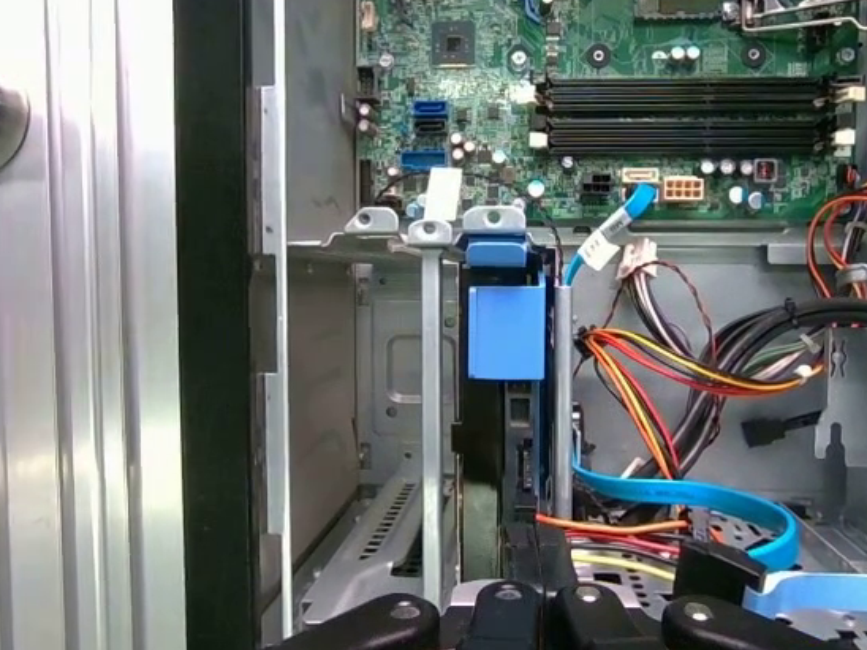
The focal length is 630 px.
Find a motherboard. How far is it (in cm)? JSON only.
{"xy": [570, 64], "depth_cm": 31.0}
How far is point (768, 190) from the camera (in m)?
0.308
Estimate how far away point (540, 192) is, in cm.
31.1
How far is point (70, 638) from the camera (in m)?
0.358
